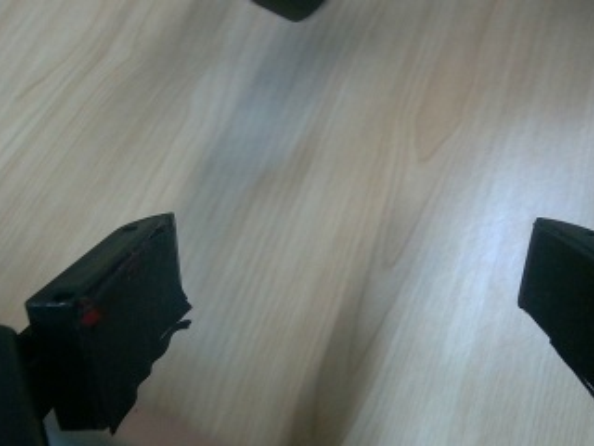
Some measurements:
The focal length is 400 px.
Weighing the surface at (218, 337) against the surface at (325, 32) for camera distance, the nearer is the surface at (218, 337).
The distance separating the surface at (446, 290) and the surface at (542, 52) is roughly 15 cm.
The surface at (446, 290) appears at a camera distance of 18 cm.
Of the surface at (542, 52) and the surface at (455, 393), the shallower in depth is the surface at (455, 393).
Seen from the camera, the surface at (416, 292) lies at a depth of 18 cm.
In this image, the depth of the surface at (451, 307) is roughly 18 cm.
